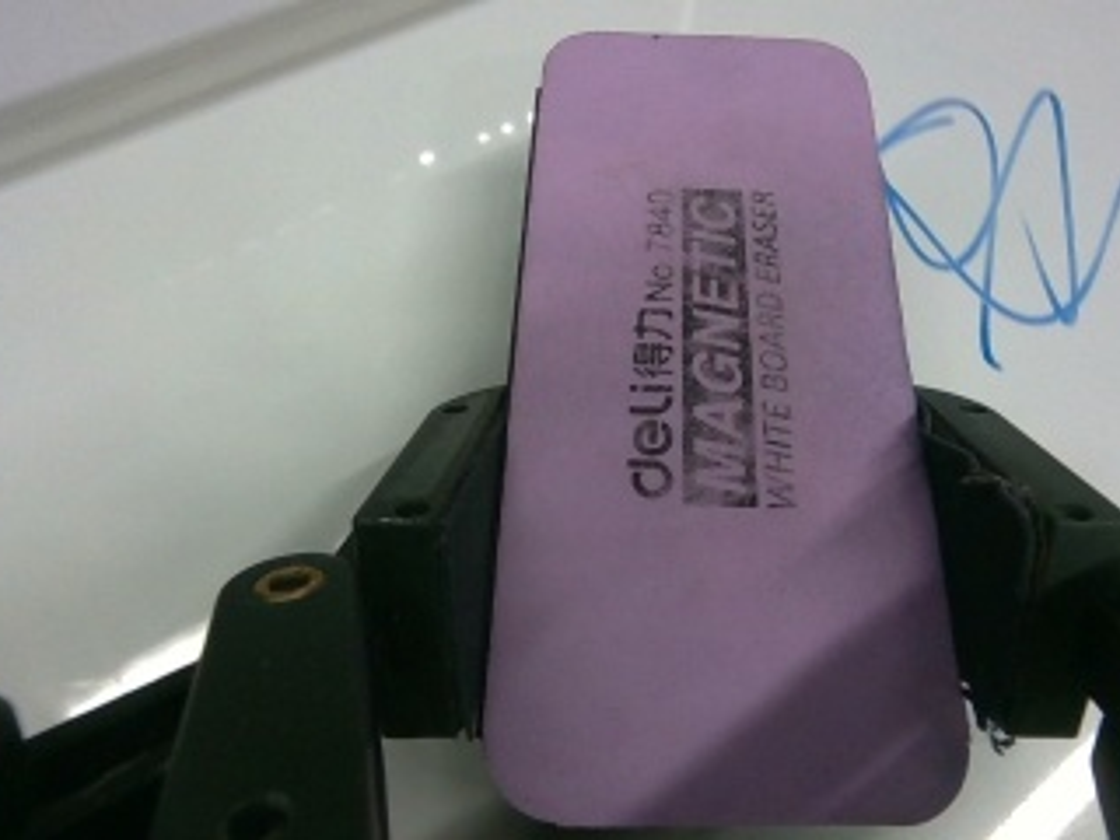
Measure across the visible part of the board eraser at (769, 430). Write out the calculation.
True size ≈ 4.5 cm
Edge pixels: (509, 430), (915, 430)
Apparent size = 915 - 509 = 406 px
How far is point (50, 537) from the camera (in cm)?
10.7
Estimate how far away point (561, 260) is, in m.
0.09
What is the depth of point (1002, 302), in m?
0.14
